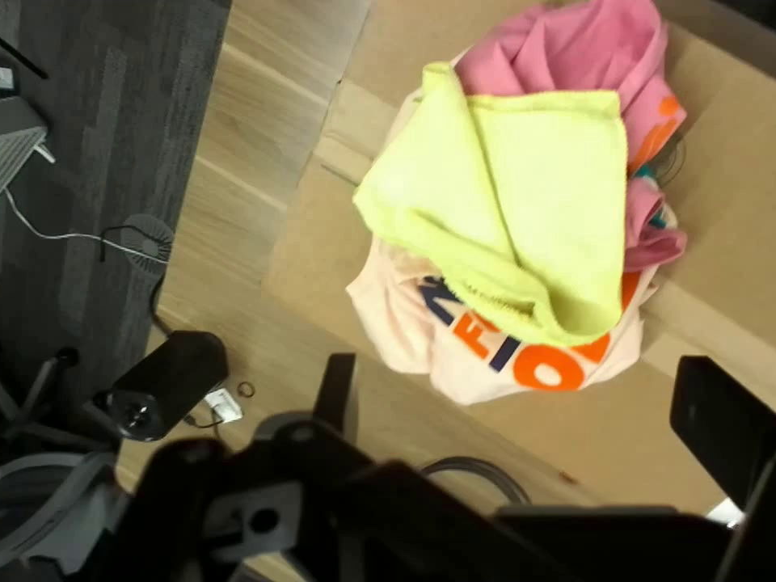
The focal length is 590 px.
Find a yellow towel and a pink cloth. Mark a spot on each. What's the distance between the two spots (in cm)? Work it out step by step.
Yellow towel: at (491, 191), depth ≈ 38.4 cm
Pink cloth: at (581, 47), depth ≈ 36.5 cm
Gap across the image ≈ 10.1 cm
Depth gap = 38.4 - 36.5 = 1.9 cm
Total distance = sqrt(gap across the image^2 + depth gap^2) = sqrt(10.1^2 + 1.9^2) = 10.3 cm
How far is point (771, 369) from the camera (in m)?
0.457
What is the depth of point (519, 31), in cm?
35.9
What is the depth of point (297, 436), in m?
0.112
